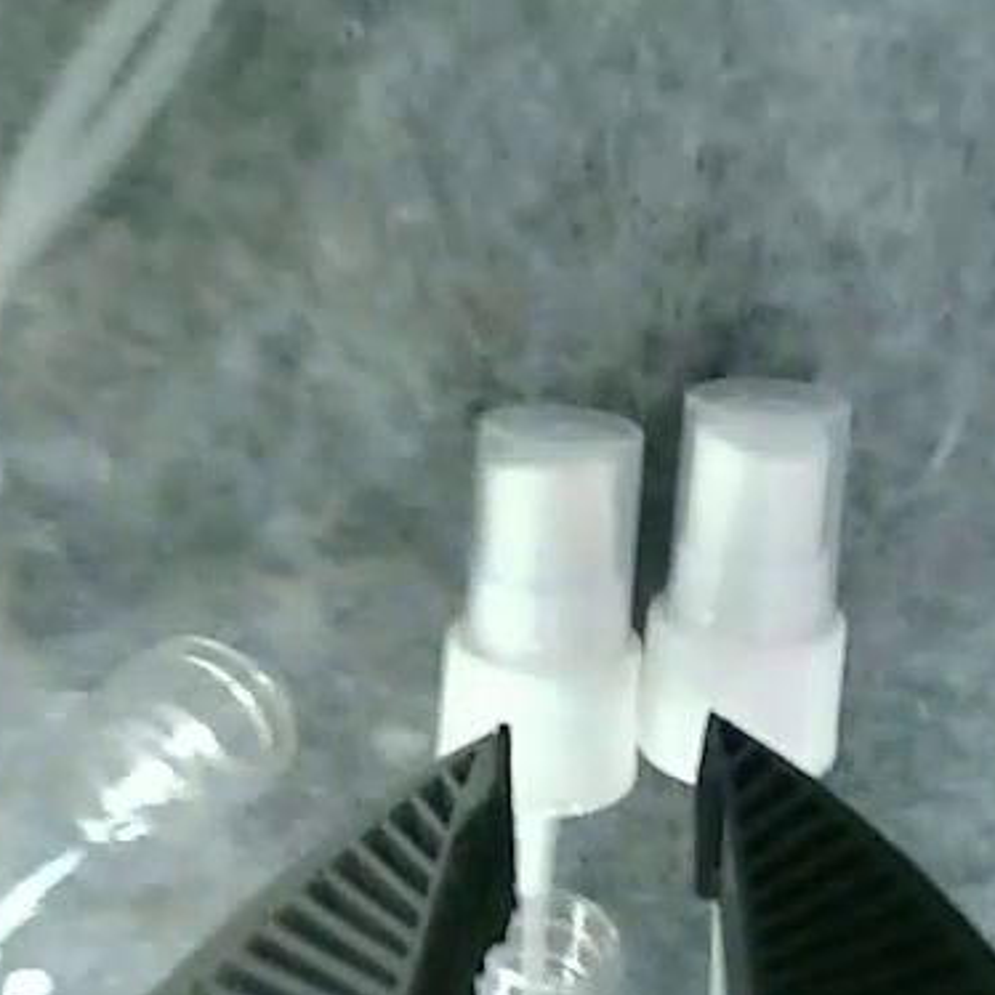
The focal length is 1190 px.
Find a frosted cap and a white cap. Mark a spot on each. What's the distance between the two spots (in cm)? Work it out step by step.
Frosted cap: pixel (762, 469), depth ≈ 12.2 cm
White cap: pixel (743, 626), depth ≈ 13.0 cm
Difference across the image ≈ 1.6 cm
Depth difference = 13.0 − 12.2 = 0.8 cm
Total distance = √(difference across the image² + depth difference²) = √(1.6² + 0.8²) = 1.8 cm
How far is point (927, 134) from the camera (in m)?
0.119
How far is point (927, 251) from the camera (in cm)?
12.4
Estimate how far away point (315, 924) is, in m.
0.101
